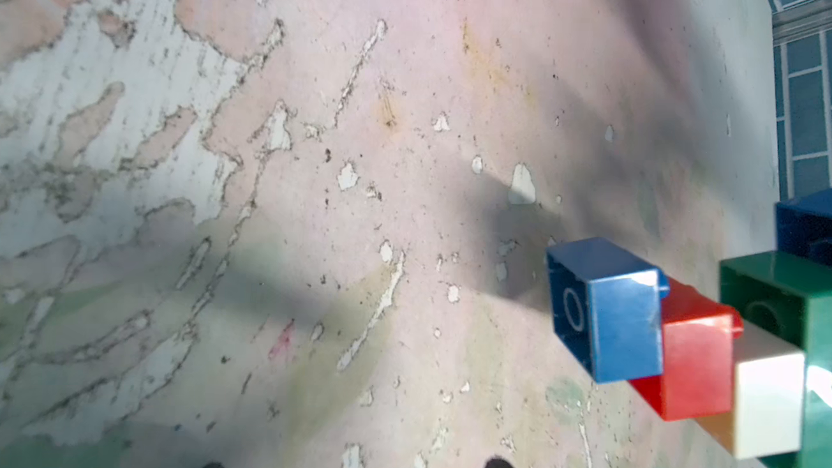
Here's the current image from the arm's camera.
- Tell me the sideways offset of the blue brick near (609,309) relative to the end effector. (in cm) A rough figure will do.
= right: 6
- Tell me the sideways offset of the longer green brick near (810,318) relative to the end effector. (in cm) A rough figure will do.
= right: 12
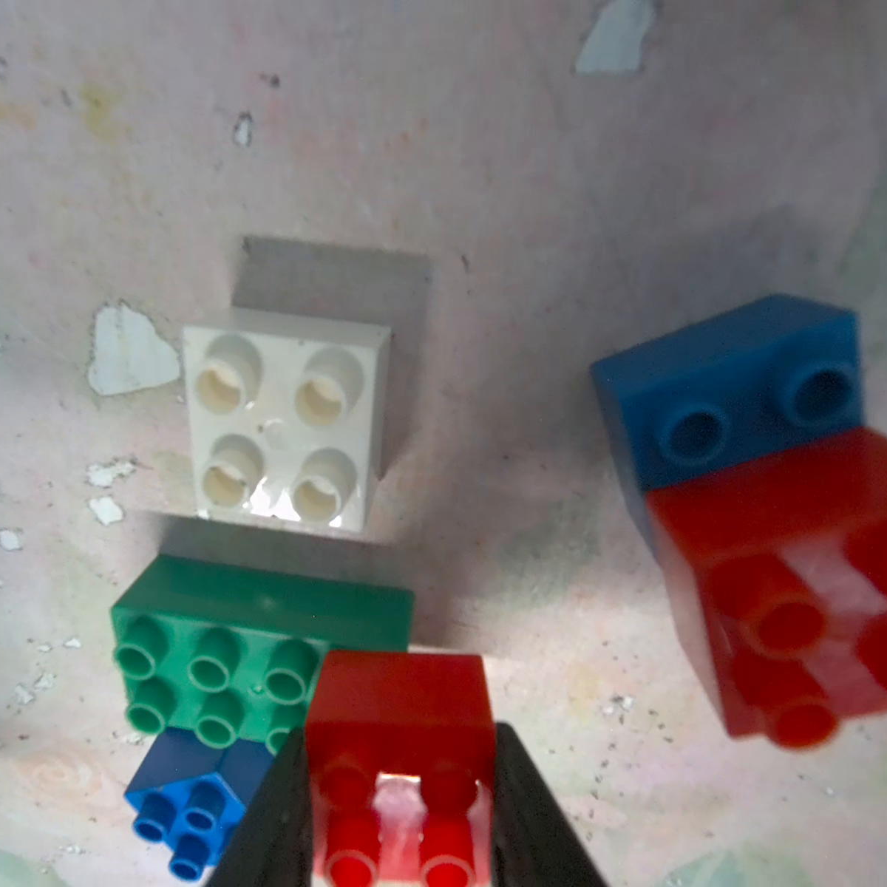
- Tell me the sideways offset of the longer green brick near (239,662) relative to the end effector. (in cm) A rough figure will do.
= left: 3
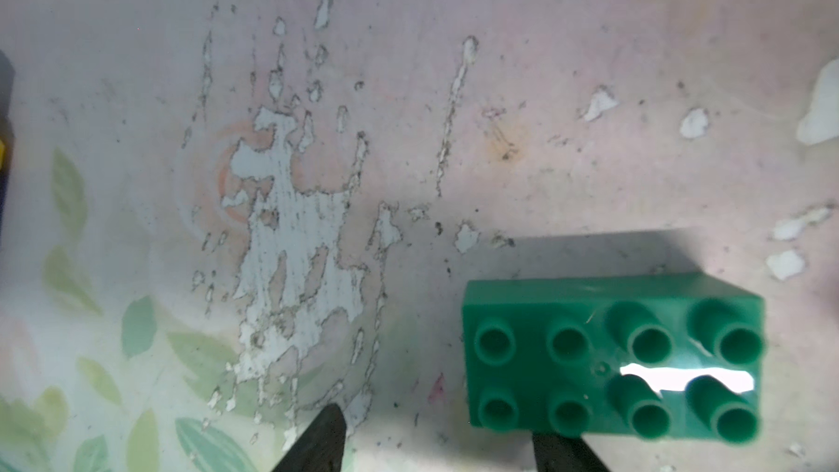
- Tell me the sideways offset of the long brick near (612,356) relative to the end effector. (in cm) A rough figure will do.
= right: 4
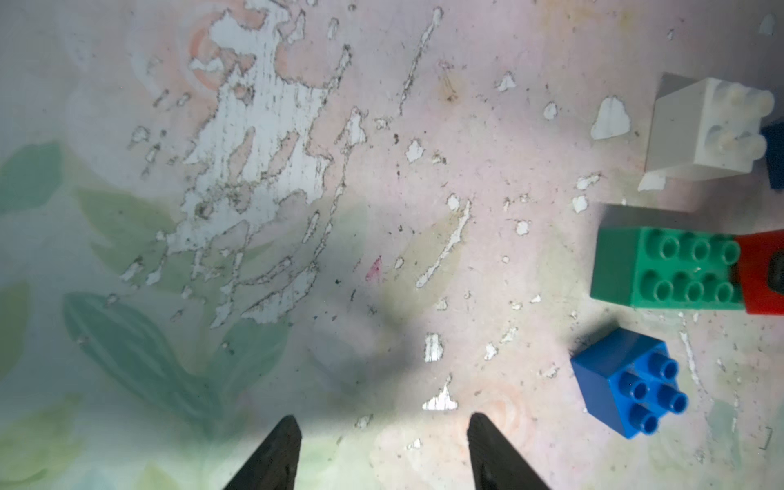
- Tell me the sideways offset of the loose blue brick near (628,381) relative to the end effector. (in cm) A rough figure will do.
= right: 10
